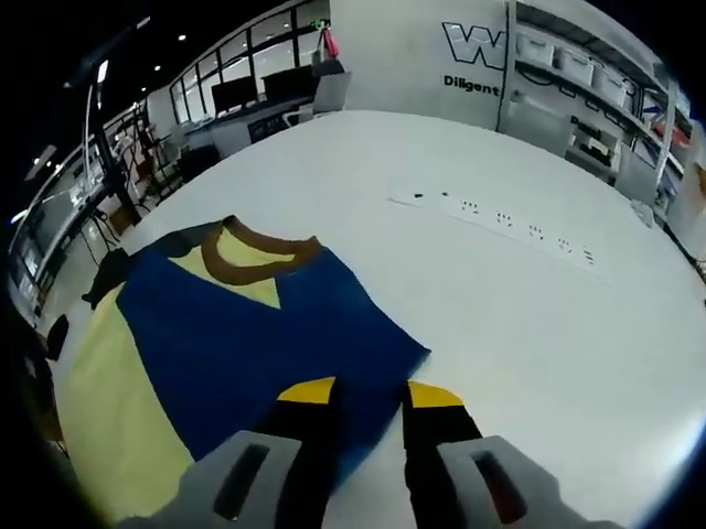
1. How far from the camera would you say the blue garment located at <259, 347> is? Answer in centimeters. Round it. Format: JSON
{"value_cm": 13}
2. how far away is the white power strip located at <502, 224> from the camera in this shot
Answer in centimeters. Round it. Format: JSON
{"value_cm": 22}
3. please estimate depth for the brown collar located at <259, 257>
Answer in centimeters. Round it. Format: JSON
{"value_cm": 19}
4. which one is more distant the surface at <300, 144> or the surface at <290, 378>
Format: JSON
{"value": "surface at <300, 144>"}
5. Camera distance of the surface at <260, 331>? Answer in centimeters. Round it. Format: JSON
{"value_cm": 14}
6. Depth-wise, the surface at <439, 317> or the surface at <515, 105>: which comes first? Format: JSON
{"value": "surface at <439, 317>"}
